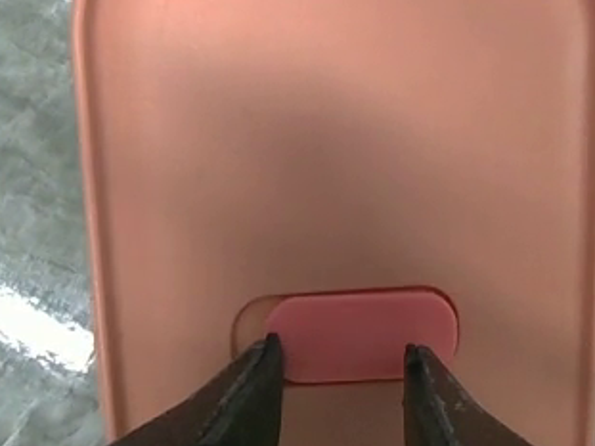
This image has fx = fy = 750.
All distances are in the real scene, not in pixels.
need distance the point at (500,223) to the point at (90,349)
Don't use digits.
nine centimetres
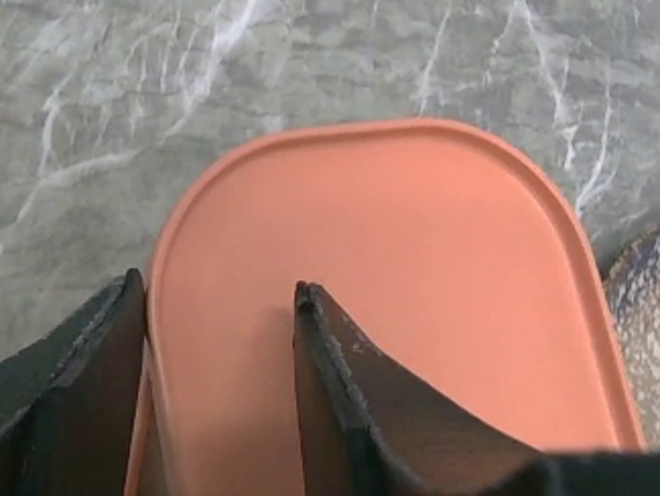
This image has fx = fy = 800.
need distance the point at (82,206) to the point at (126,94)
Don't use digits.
four centimetres
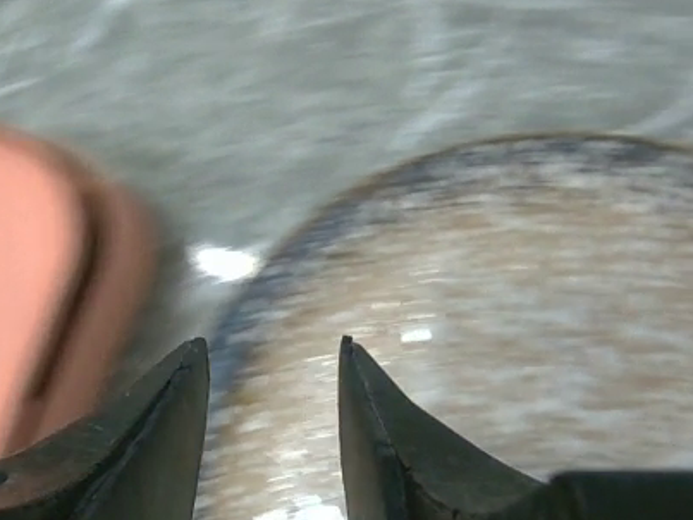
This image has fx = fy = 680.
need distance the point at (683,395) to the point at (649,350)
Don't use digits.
two centimetres
